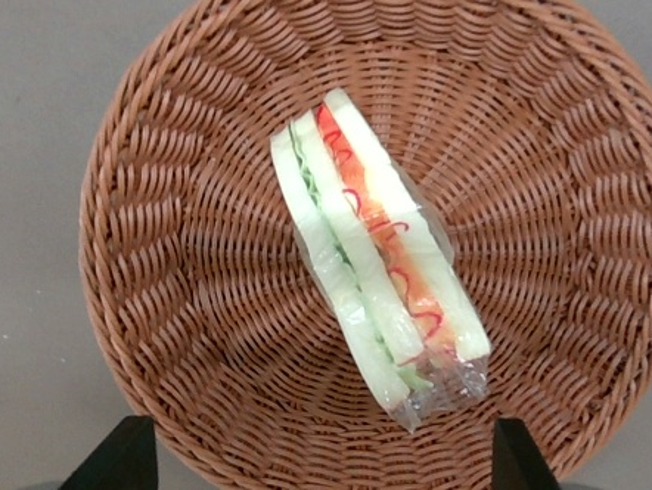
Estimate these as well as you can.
Question: In the photo, does the round reddish-brown wicker basket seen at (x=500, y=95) appear to the left of the hand?
A: No
B: Yes
Answer: A

Question: Please tell me how far I should go up or down in the end effector's frame to center on the round reddish-brown wicker basket.
A: up 10.6 centimeters
B: down 10.6 centimeters
Answer: A

Question: If we only count the gripper's forward direction, how far is the round reddish-brown wicker basket from the fingertips?
A: 61.7 centimeters
B: 15.5 centimeters
C: 30.9 centimeters
Answer: B

